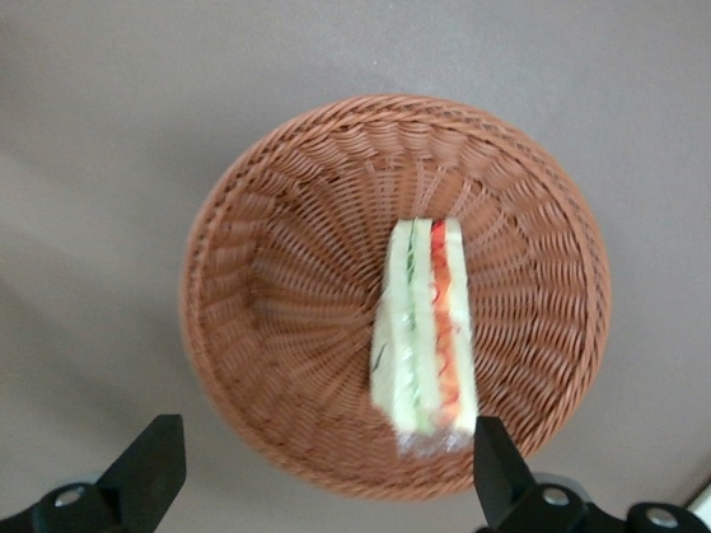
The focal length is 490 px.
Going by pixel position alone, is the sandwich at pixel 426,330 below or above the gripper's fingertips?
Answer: above
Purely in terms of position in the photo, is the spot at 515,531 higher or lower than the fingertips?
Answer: lower
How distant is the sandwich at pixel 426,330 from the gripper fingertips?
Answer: 14.2 centimeters
